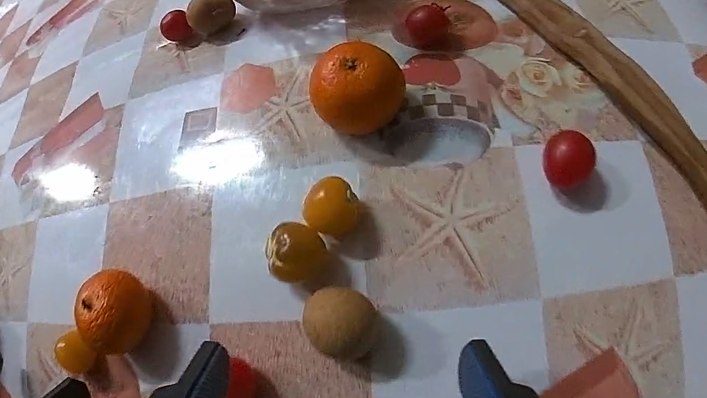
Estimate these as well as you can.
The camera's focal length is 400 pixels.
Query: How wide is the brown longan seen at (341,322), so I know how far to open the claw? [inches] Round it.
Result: Somewhere near 1 in.
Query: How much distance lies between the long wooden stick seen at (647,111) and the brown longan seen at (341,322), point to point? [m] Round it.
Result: Best guess: 0.16 m.
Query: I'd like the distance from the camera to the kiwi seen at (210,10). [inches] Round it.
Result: It's 7 in away.
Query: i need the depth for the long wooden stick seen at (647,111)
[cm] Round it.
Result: Depth: 13 cm.
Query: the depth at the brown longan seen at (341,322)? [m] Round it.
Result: 0.13 m from the camera.
